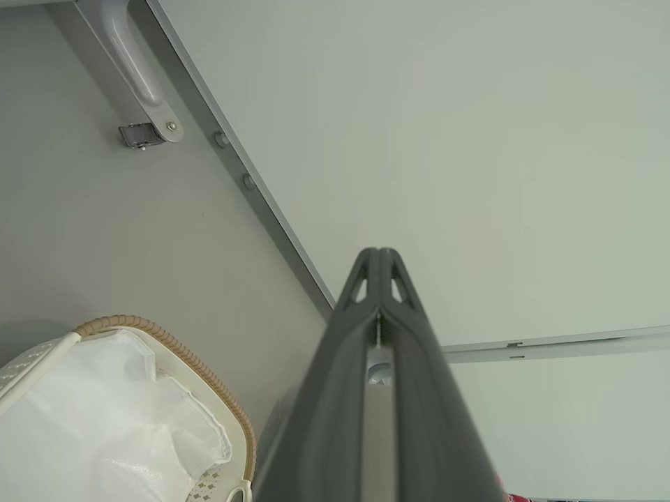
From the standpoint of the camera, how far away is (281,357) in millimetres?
763

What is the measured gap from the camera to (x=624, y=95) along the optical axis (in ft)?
1.392

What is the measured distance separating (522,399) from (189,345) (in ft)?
2.855

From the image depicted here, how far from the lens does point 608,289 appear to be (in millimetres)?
628

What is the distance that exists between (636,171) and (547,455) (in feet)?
3.322

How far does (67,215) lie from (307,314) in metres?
0.542

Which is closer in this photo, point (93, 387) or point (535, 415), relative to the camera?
point (93, 387)

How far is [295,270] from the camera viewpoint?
2.858ft

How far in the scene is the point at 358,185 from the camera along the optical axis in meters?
0.643

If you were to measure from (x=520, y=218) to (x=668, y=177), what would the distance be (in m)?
0.229

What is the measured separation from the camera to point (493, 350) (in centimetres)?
83.0

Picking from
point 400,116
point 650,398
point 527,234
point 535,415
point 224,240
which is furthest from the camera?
point 535,415

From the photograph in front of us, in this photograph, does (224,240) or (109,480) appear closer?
(109,480)

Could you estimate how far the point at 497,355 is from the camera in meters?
0.833

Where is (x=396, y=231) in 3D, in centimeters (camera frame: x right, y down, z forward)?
(12.6, -4.2, 68.2)

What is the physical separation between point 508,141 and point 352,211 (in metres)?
0.311

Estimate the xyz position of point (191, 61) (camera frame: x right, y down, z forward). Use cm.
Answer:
(-24.5, -32.6, 58.7)

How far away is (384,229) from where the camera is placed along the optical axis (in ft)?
2.252

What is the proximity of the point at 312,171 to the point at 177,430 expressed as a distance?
1.511ft

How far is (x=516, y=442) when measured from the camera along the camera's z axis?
104.3cm

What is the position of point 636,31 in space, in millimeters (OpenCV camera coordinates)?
(390, -287, 377)

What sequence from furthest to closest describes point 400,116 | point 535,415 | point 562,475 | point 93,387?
point 562,475 → point 535,415 → point 400,116 → point 93,387

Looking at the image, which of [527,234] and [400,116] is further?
[527,234]
